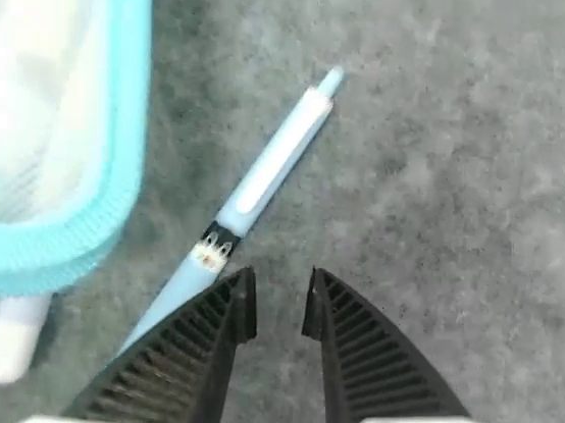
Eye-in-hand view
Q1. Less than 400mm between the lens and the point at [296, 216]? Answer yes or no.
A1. Yes

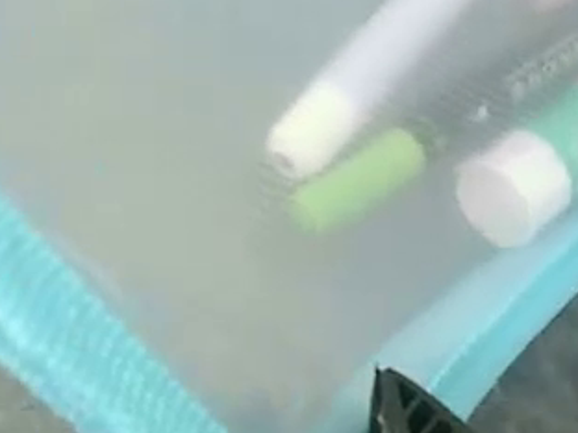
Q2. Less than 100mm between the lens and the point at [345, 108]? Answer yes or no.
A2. No

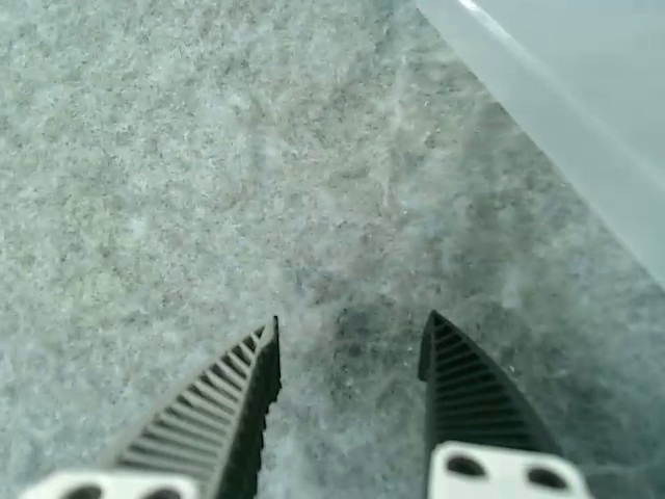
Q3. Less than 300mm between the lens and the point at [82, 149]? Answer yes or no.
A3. Yes

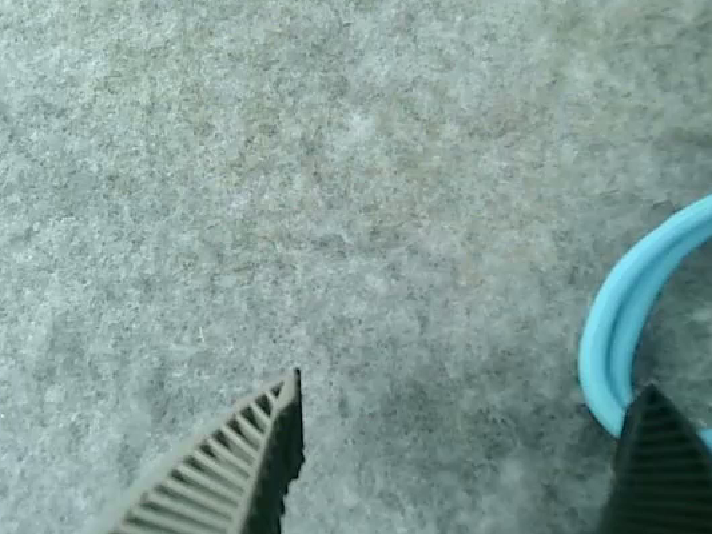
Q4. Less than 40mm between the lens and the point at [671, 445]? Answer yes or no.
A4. No

